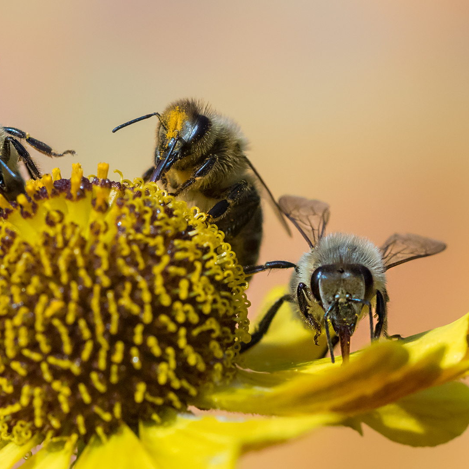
Q: Can you estimate how long the honey bee @ column 339, row 275 is?
A: 1.4cm
Q: So how far is the drooping yellow petal @ column 371, row 372 from the honey bee @ column 339, row 275?
A: 0.9cm
